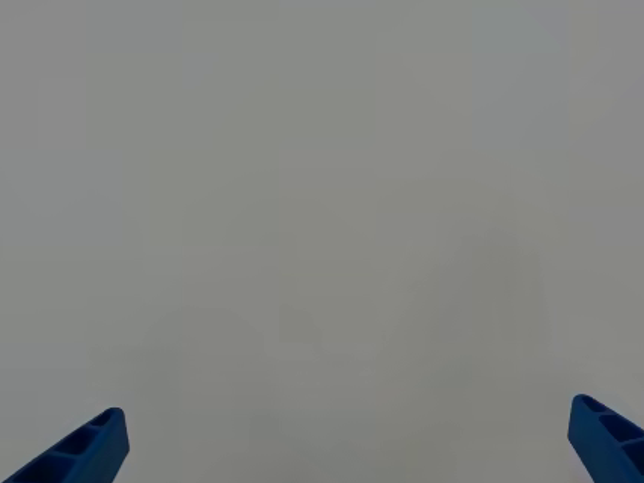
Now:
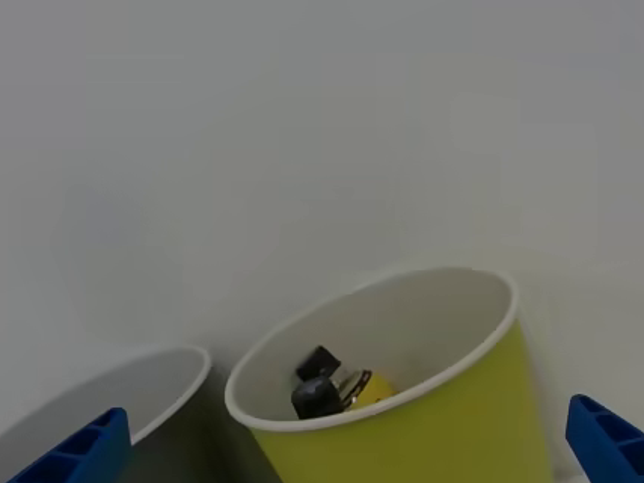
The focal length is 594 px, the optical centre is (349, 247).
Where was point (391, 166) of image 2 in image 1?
[419, 460]
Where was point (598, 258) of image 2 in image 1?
out of view
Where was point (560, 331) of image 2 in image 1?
out of view
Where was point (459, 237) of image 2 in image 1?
out of view
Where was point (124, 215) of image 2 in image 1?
out of view
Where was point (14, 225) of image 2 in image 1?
out of view
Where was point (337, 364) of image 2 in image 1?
out of view
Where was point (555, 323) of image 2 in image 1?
out of view
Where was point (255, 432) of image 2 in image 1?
out of view
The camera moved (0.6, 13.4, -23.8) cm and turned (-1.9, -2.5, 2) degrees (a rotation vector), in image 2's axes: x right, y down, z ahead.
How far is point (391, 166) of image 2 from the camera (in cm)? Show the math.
Same point in image 1: (419, 460)
Lens distortion: small
Without the rotation = (419, 460) rotated by (1.9, 2.5, -2) degrees = (452, 436)
Shift in y = 436 - 166 = 270 px
Pixels from centre = 436 - 247 = 189 px
Depth = (focal length × move down - pixels from centre × move ahead) / shift = (594 × 13.4 - 189 × (-23.8)) / 270 = (7959.6 - (-4498.2)) / 270 = 12457.8 / 270 = 46.1 cm
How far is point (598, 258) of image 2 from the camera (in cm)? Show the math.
Same point in image 1: out of view, so can't triangulate
Estimated depth ≈ 46.6 cm
